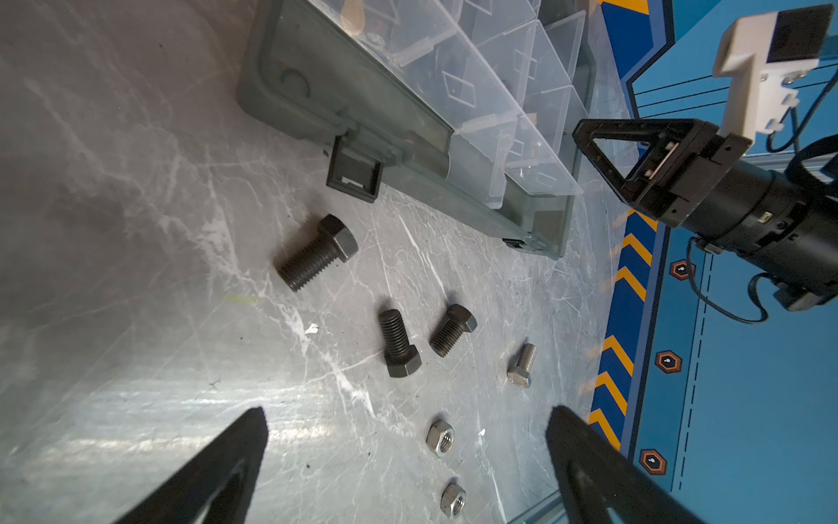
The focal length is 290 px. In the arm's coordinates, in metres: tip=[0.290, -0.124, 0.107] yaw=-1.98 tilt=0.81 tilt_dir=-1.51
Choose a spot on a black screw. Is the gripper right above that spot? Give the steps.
Black screw: pixel (336, 244)
Where the gripper would land: (286, 338)
Gap right in the picture: about 0.019 m
Gap up in the picture: about 0.050 m
Picture right, in the arm's axes = (cos(yaw), sin(yaw)) = (cos(-1.98), sin(-1.98)) = (-0.398, -0.917)
Picture up, in the arm's axes = (-sin(yaw), cos(yaw)) = (0.917, -0.398)
Move = gap right * picture right + gap up * picture up = 0.019 * (-0.398, -0.917) + 0.050 * (0.917, -0.398) = (0.038, -0.037) m
Goal = tip + move = (0.290, -0.124) + (0.038, -0.037) = (0.328, -0.161) m
Length of the move = sqrt(0.038^2 + (-0.037)^2) = 0.053 m
Lined up (within 0.02 m)? 0.053 >= 0.02, so no
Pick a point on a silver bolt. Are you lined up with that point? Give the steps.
Silver bolt: pixel (519, 372)
Where the gripper would land: (286, 338)
Gap right in the picture: about 0.254 m
Gap up in the picture: about -0.103 m
Picture right, in the arm's axes = (cos(yaw), sin(yaw)) = (cos(-1.98), sin(-1.98)) = (-0.398, -0.917)
Picture up, in the arm's axes = (-sin(yaw), cos(yaw)) = (0.917, -0.398)
Move = gap right * picture right + gap up * picture up = 0.254 * (-0.398, -0.917) + (-0.103) * (0.917, -0.398) = (-0.196, -0.192) m
Goal = tip + move = (0.290, -0.124) + (-0.196, -0.192) = (0.094, -0.316) m
Length of the move = sqrt((-0.196)^2 + (-0.192)^2) = 0.274 m
Lined up (within 0.02 m)? 0.274 >= 0.02, so no
